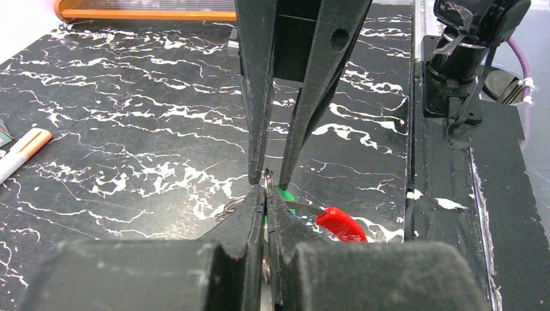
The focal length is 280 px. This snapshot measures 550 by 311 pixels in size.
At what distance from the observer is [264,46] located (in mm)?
127

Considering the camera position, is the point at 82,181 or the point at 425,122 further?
the point at 425,122

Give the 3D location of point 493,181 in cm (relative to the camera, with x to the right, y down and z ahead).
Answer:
(24.5, 2.6, 30.3)

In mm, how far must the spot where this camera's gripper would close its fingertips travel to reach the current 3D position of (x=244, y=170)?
185

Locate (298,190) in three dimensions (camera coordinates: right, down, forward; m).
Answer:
(0.032, 0.035, 0.311)

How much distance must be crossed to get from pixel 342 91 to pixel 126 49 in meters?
0.398

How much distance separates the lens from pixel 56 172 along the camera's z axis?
1.128 feet

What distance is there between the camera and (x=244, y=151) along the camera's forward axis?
34.9 cm

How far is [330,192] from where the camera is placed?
1.010 feet

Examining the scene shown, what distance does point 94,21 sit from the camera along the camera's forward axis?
1.945 feet

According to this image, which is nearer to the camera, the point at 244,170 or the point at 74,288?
the point at 74,288

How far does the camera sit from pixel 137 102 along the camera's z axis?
1.373 feet

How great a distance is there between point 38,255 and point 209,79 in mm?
310

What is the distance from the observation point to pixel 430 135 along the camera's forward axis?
1.161 feet

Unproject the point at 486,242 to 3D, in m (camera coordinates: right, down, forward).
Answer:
(0.207, 0.081, 0.265)

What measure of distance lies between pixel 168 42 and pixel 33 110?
0.801 feet

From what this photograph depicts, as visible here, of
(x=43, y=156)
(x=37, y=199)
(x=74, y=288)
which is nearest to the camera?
(x=74, y=288)

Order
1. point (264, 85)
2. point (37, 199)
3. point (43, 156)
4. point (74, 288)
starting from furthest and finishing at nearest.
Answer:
point (43, 156) > point (37, 199) > point (264, 85) > point (74, 288)

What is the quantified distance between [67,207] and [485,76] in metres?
0.523

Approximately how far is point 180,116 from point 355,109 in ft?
0.798

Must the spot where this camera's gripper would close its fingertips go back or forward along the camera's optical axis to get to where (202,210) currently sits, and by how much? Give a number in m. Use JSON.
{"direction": "forward", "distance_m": 0.153}

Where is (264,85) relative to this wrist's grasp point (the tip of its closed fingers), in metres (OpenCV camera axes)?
(0.000, -0.052, -0.016)

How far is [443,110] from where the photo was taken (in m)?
0.369

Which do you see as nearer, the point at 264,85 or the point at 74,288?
the point at 74,288

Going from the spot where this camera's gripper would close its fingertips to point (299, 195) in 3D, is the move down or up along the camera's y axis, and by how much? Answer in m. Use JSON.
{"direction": "down", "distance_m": 0.023}

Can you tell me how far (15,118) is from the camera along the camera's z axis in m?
0.412
